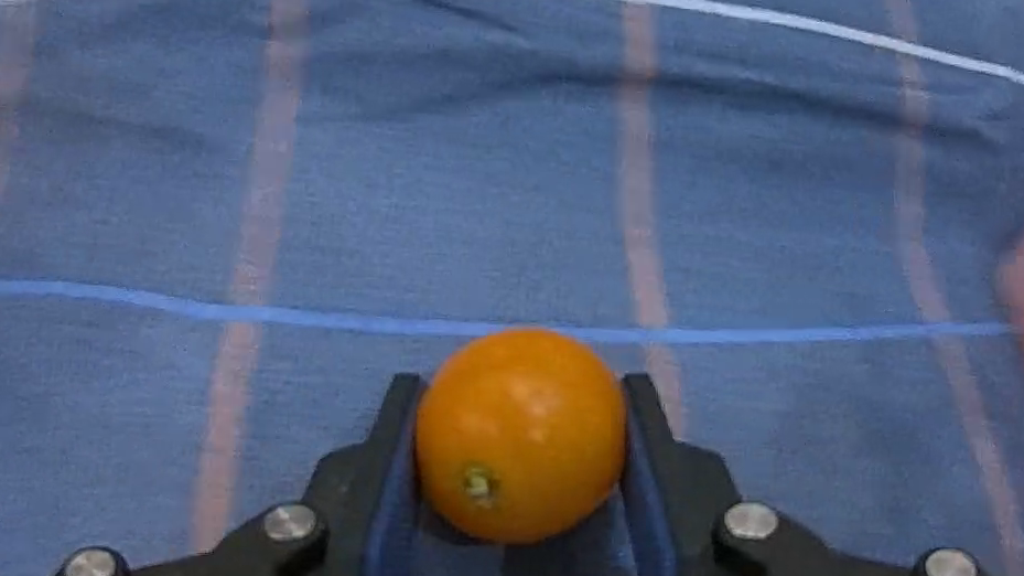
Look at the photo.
How wide should I open the fingers to get around the orange? Looks like 0.033 meters.
What's the range from the camera to the blue cloth? 0.177 meters, roughly.
Estimate the camera's range to the orange. Maybe 0.097 meters.
